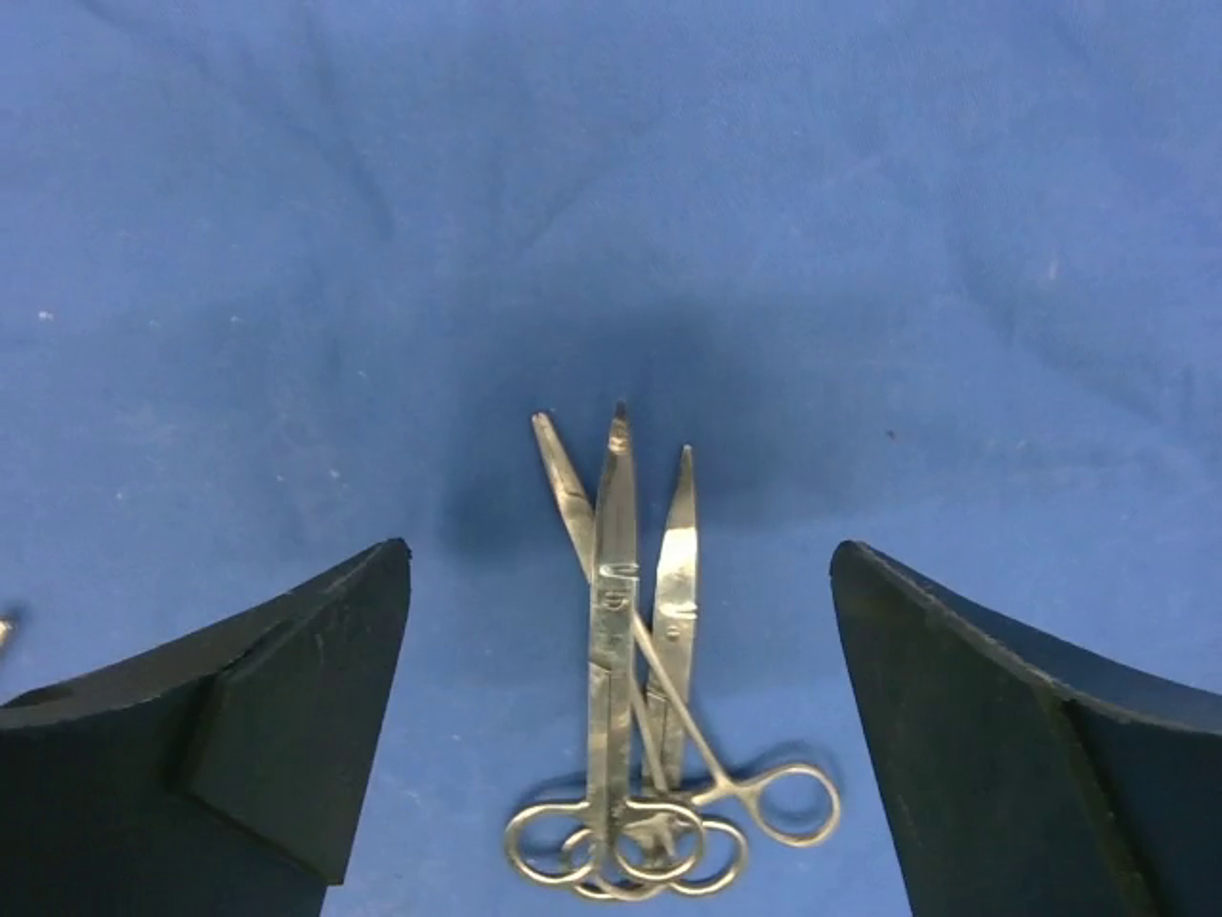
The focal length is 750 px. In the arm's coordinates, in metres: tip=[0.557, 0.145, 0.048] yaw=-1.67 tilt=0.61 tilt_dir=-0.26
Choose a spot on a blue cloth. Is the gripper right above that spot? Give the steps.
Blue cloth: at (884, 253)
Where the gripper would land: (609, 521)
Error right in the image ≈ 0.060 m
Error up in the image ≈ 0.059 m
Image right, in the arm's axes = (cos(yaw), sin(yaw)) = (cos(-1.67), sin(-1.67)) = (-0.099, -0.995)
Image up, in the arm's axes = (-sin(yaw), cos(yaw)) = (0.995, -0.099)
Move = error right · image right + error up · image up = 0.060 · (-0.099, -0.995) + 0.059 · (0.995, -0.099) = (0.053, -0.066) m
New position = tip + move = (0.557, 0.145) + (0.053, -0.066) = (0.610, 0.079) m
Distance to move = √(0.053² + (-0.066)²) = 0.085 m
Lined up (within 0.02 m)? 0.085 ≥ 0.02, so no
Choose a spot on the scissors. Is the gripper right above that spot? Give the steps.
Scissors: at (608, 803)
Where the gripper would land: (609, 521)
Error right in the image ≈ 0.000 m
Error up in the image ≈ -0.081 m
Image right, in the arm's axes = (cos(yaw), sin(yaw)) = (cos(-1.67), sin(-1.67)) = (-0.099, -0.995)
Image up, in the arm's axes = (-sin(yaw), cos(yaw)) = (0.995, -0.099)
Move = error right · image right + error up · image up = 0.000 · (-0.099, -0.995) + (-0.081) · (0.995, -0.099) = (-0.081, 0.008) m
New position = tip + move = (0.557, 0.145) + (-0.081, 0.008) = (0.476, 0.153) m
Distance to move = √((-0.081)² + 0.008²) = 0.081 m
Lined up (within 0.02 m)? 0.081 ≥ 0.02, so no
